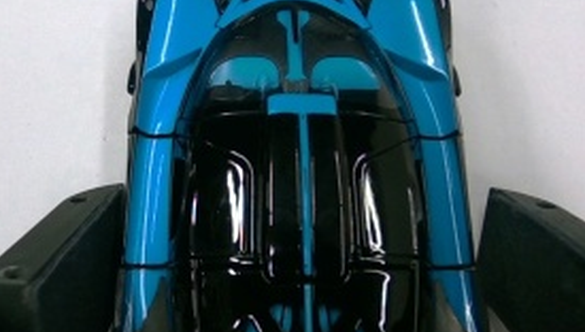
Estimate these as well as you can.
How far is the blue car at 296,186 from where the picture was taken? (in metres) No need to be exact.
Estimated at 0.07 m.
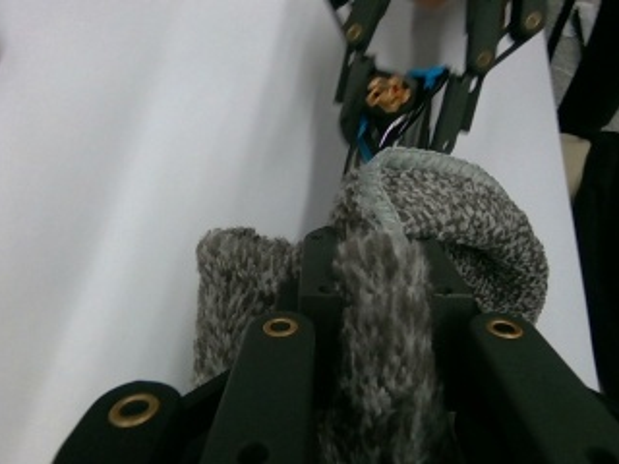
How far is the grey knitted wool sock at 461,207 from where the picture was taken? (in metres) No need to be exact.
Estimated at 0.09 m.
